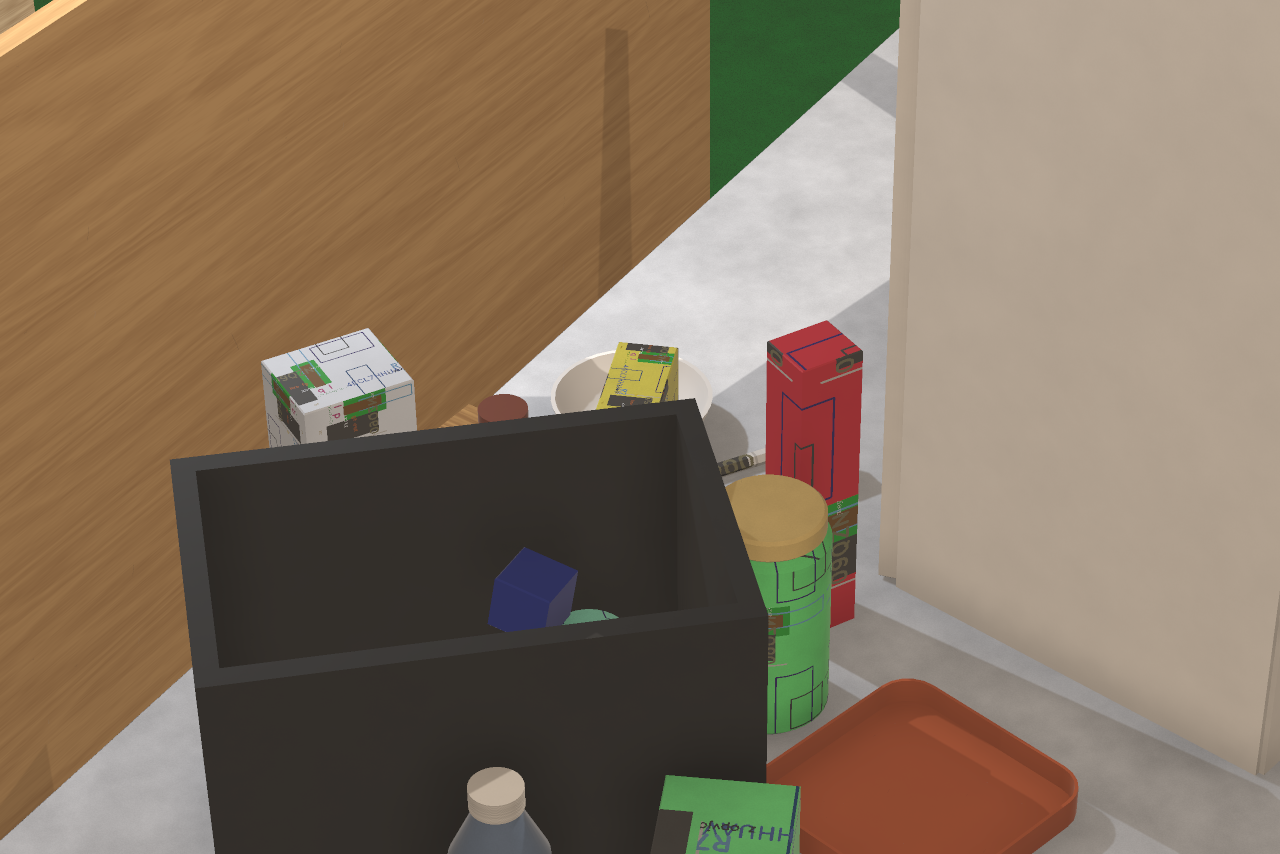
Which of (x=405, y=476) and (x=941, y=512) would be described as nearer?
(x=405, y=476)

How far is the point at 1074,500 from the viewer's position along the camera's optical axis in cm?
192.7

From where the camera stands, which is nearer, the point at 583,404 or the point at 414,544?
the point at 414,544

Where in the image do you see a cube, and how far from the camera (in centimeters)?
(532, 593), 183.3 centimeters

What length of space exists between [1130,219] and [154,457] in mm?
934

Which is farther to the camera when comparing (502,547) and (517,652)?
(502,547)

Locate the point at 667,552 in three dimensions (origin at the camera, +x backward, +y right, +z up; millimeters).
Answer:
(-1913, 16, -74)

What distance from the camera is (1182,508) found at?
6.131 feet

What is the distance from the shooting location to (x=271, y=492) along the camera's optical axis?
6.023 ft

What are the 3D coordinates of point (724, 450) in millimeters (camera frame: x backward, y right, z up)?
(-2196, 57, -16)

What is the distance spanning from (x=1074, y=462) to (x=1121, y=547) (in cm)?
5.8

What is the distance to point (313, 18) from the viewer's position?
2.469 meters

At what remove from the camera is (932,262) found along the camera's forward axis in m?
1.918

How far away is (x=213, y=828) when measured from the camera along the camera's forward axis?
172.5 cm

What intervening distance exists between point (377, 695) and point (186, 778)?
11.37 inches

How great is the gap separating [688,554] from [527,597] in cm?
10.1

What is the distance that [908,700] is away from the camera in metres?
1.982

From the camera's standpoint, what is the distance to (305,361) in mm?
1913
